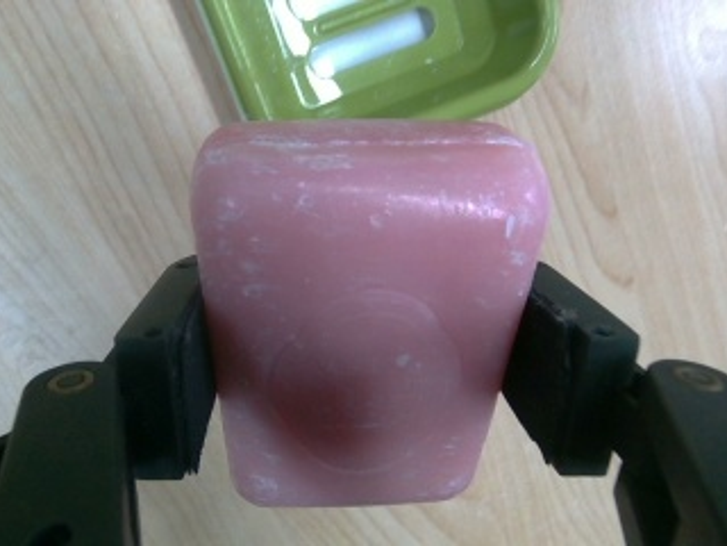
The estimated depth of point (664, 378) from the camera is 70 millimeters.
The distance from the camera to point (632, 130) is 193 millimeters.
When point (1, 244) and point (437, 276) are compared by camera distance, the farther is point (1, 244).
The camera's distance to point (596, 440) comes out to 76 millimeters.
The distance of point (687, 112) from point (664, 378) is about 168 millimeters.
When point (687, 112) and point (646, 392) are compared by camera distance, the farther is point (687, 112).
The vector from point (646, 392) to point (596, 440) has a length of 11 millimeters.
